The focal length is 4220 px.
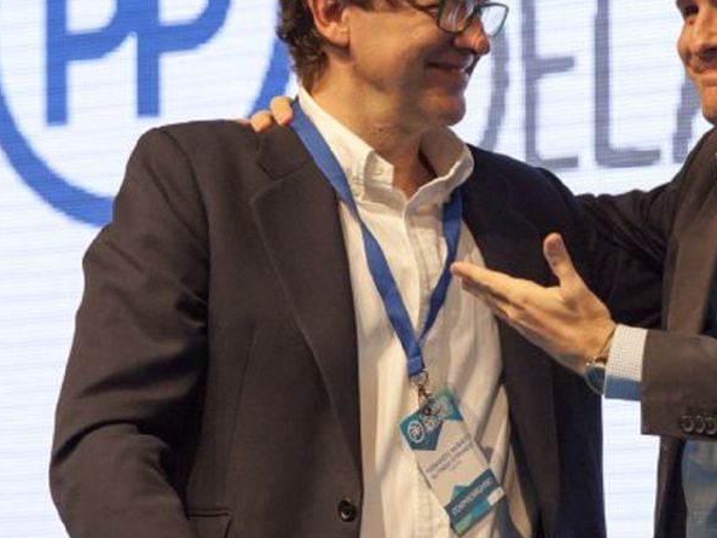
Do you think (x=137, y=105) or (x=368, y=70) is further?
(x=137, y=105)

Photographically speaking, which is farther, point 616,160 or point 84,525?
point 616,160

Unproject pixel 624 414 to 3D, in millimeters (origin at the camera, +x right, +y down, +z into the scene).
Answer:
(508, 277, 8056)

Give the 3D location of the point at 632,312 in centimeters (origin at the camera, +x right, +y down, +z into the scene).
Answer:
(44, 7, 677)

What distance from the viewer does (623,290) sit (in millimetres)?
6731

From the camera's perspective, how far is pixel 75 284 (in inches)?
352

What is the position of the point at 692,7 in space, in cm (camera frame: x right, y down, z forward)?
(51, -40, 638)

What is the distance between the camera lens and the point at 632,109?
8143 millimetres

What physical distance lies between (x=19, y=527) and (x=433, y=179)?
2.73m

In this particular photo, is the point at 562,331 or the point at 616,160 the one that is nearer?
the point at 562,331

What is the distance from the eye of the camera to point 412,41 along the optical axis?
6.22m

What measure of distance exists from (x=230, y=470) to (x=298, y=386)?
147mm

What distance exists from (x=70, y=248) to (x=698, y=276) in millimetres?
3001

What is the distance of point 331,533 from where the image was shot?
18.5 feet

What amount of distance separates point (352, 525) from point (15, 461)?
3.39 metres

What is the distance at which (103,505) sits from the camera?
5443mm

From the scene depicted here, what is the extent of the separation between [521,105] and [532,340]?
2.87 metres

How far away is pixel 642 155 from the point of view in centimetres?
808

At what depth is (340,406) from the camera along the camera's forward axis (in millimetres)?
5696

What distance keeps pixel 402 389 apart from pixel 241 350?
26cm

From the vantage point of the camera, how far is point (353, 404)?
572cm
